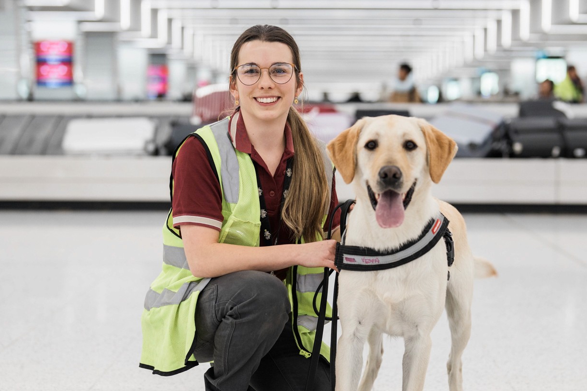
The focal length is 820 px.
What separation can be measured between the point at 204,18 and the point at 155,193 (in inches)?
783

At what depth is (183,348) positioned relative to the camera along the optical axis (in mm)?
2464

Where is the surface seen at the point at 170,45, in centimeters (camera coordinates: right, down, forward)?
(-472, -578, 3182)

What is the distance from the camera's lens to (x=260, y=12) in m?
26.4

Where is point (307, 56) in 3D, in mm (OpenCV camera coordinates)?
(795, -8059, 47726)

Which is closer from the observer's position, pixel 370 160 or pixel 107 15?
pixel 370 160

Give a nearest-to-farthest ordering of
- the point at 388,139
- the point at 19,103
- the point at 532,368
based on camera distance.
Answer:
the point at 388,139 < the point at 532,368 < the point at 19,103

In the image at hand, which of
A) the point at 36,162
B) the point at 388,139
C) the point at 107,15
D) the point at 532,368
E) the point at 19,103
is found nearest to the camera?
the point at 388,139

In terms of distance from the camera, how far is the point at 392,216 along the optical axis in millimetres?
2266

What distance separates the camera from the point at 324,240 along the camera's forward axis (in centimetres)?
244

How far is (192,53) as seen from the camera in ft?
126

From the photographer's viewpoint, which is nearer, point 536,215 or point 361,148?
point 361,148

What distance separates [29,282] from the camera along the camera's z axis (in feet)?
18.3

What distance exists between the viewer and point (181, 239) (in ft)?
8.50

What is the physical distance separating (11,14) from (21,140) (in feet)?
32.7

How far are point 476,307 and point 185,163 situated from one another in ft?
9.61

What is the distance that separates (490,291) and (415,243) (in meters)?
3.24

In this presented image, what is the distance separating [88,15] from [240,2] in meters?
4.26

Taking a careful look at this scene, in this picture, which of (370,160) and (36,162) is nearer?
(370,160)

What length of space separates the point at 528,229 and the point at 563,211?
1987 millimetres

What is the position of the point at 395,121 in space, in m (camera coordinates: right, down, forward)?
(0.29, -0.21, 2.37)

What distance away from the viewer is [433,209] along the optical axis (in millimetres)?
2469

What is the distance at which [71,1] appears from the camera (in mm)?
21076
